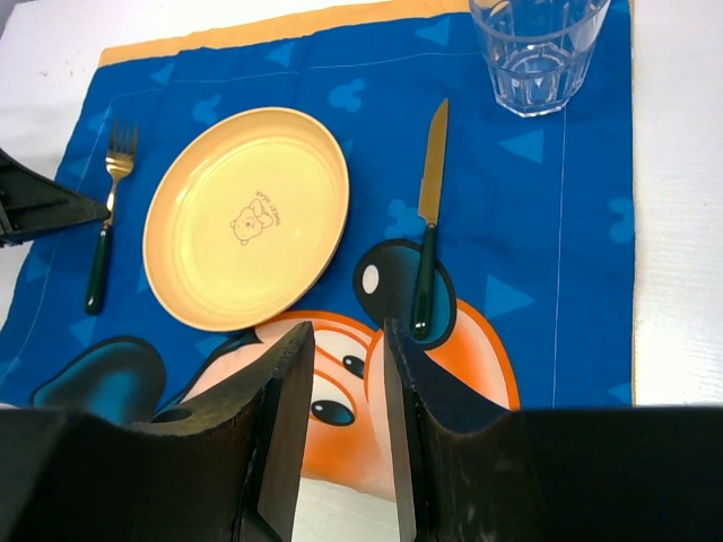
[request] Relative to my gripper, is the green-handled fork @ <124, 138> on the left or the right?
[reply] left
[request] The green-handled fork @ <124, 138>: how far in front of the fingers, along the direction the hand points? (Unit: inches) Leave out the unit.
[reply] 13.3
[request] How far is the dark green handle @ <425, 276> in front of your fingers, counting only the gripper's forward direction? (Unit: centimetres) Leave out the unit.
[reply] 12.5
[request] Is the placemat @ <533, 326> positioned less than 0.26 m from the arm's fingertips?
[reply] yep
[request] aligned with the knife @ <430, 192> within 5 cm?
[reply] nope
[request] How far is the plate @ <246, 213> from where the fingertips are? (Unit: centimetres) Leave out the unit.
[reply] 27.0
